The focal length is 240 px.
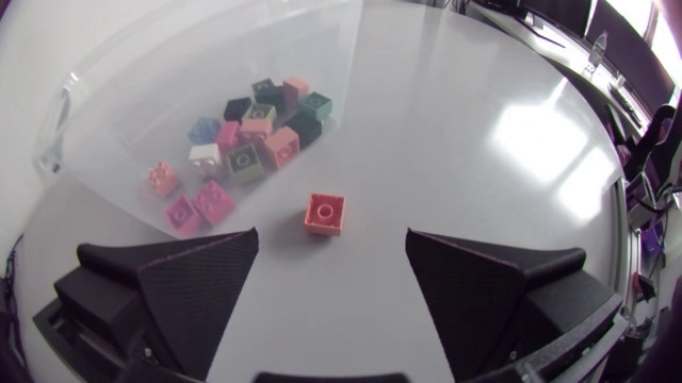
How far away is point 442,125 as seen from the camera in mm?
298

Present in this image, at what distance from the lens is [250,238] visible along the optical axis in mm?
106

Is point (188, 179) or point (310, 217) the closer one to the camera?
point (188, 179)

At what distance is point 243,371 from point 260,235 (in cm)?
13.1

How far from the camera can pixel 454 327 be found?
6.4cm

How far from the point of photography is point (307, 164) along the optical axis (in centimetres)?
26.3

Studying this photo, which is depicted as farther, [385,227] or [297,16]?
[385,227]

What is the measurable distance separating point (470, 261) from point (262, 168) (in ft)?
0.67

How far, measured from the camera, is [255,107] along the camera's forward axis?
0.17 meters

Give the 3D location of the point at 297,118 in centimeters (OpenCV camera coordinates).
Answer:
(-3.1, -5.1, 22.0)

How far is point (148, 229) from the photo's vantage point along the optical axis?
0.703 feet

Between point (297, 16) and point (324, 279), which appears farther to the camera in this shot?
point (324, 279)

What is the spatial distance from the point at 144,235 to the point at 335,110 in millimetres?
267

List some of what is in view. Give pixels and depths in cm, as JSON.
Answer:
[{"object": "orange brick", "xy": [324, 213], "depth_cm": 21.2}]

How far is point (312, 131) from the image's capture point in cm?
25.9

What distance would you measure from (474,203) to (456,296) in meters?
0.20

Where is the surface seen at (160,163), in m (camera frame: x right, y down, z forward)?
(-0.106, -0.006, 0.123)

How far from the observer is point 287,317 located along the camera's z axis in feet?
0.57
